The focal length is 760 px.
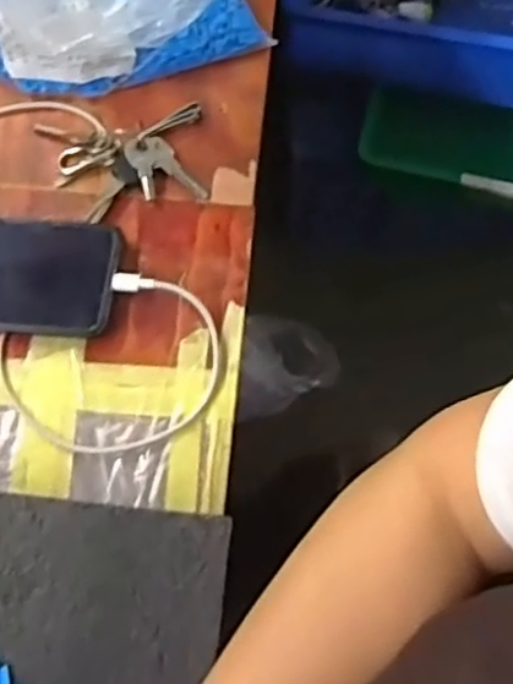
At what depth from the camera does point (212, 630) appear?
437 mm

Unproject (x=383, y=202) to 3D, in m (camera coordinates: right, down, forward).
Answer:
(0.202, -0.224, 1.181)

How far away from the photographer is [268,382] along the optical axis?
78.2 cm

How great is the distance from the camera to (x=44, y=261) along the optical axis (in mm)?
503

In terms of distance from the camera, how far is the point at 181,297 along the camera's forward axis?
503 mm

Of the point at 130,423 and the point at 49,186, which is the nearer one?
the point at 130,423

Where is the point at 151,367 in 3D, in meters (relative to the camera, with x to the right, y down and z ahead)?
(-0.065, 0.011, 0.493)

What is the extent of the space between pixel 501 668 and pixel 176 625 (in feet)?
0.692

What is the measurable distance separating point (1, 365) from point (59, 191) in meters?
0.125

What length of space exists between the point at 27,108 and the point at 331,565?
380 mm

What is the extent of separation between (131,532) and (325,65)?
0.729 m

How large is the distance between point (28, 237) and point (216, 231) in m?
0.124

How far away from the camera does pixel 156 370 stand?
1.614 ft

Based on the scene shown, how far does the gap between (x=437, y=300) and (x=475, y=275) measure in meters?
0.075

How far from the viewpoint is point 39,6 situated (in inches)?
18.16

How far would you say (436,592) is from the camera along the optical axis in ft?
1.243

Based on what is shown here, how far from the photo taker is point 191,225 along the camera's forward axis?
0.526 m

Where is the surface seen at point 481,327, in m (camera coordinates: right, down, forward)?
(0.371, -0.033, 1.267)

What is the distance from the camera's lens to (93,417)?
0.483 meters
